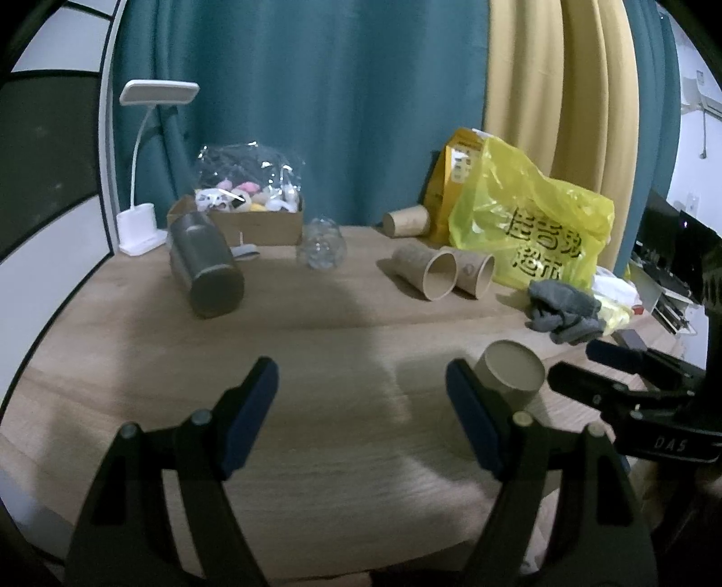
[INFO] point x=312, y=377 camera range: 24.7 cm
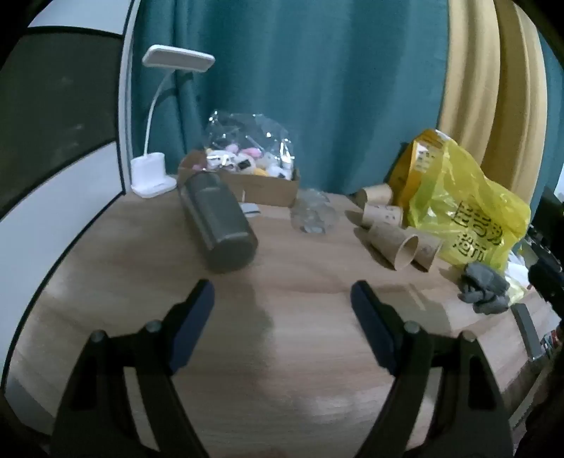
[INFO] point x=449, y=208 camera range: 37.8 cm
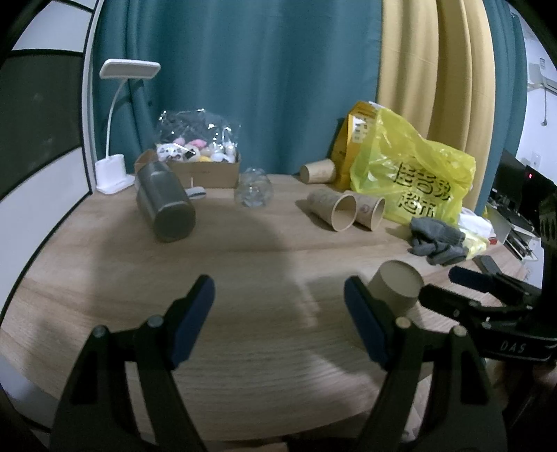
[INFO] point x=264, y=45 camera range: 40.8 cm
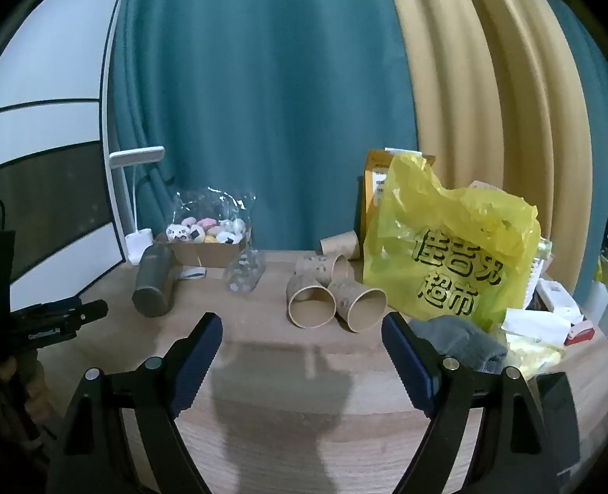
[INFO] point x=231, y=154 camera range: 55.6 cm
